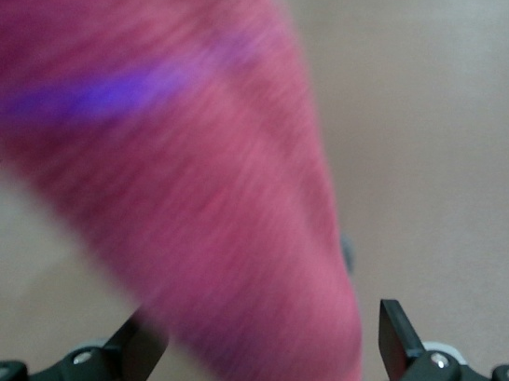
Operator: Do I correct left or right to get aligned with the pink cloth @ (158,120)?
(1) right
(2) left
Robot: (2)
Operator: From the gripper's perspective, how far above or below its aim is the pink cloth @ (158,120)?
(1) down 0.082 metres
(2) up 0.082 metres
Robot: (2)
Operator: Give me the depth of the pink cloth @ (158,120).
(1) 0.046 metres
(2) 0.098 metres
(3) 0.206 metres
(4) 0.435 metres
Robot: (2)
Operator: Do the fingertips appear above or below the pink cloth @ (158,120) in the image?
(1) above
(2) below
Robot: (2)
